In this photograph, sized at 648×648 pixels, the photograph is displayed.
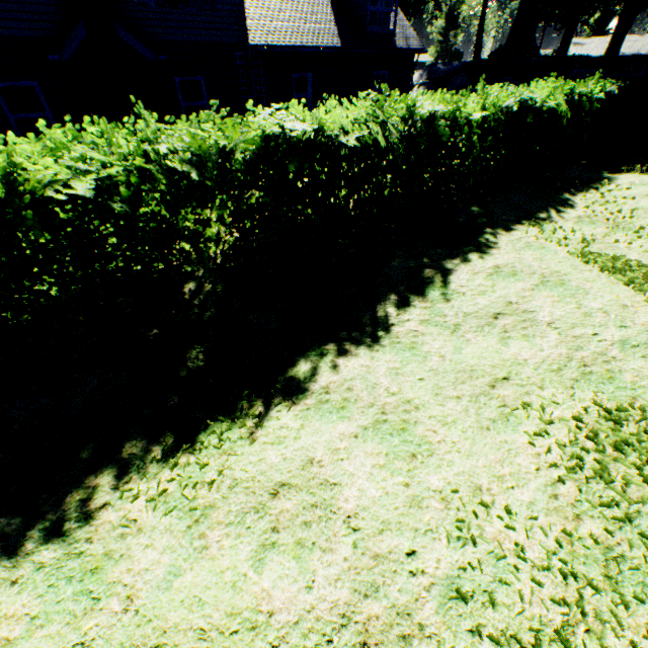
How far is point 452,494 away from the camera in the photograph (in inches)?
115

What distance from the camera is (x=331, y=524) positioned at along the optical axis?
2748 millimetres

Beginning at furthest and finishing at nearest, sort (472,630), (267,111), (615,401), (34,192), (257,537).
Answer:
(267,111) → (615,401) → (34,192) → (257,537) → (472,630)

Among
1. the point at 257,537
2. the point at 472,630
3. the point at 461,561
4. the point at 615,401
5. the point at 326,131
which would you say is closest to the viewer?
the point at 472,630

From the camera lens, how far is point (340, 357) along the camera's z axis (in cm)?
431

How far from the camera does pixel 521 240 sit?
6668 millimetres

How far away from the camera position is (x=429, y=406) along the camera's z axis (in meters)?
3.76

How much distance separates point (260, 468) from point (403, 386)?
1.91m

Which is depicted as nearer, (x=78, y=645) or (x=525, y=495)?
(x=78, y=645)

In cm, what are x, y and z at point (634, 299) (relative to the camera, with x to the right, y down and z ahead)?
(474, -38, 495)

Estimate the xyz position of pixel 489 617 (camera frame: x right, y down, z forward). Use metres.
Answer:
(1.15, 2.03, 2.24)

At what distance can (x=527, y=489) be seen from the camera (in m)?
2.96

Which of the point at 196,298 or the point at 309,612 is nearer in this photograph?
the point at 309,612

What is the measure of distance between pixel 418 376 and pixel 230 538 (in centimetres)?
269

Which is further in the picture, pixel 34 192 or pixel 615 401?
pixel 615 401

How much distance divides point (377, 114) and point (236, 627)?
24.1 ft

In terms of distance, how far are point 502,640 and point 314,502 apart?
5.11 feet

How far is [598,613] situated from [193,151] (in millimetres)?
5674

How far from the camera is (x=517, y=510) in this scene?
284 cm

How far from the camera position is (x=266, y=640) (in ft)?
7.30

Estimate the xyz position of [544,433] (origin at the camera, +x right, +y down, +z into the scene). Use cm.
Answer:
(235, 117, 346)

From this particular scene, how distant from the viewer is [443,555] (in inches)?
99.3

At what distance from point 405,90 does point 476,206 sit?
13.9m
